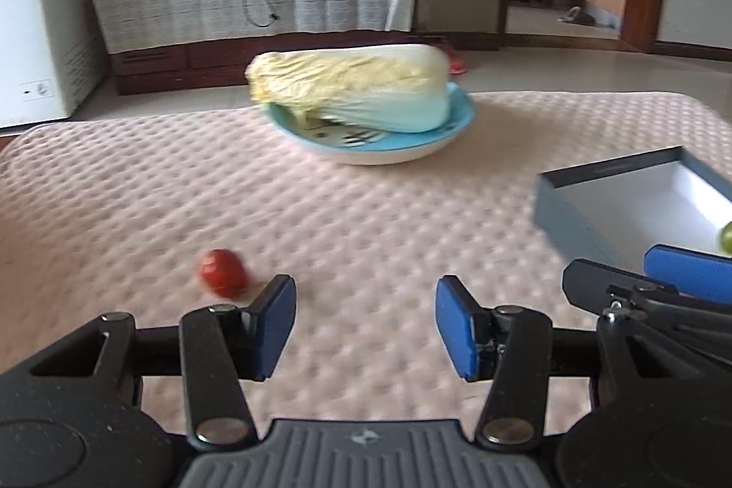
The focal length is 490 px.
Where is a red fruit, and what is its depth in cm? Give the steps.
Position in the image: (222, 268)
Opposite edges: (205, 254), (243, 291)
Span in the image = √((243 − 205)² + (291 − 254)²) = 53 px
True span ≈ 3.3 cm
Distance = focal length × true span ÷ span in the image = 490 × 3.3 ÷ 53 = 30.5 cm
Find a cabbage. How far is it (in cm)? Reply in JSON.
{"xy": [387, 87], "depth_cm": 43.5}
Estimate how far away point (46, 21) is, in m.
1.36
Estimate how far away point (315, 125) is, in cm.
48.2
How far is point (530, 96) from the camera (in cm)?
58.3
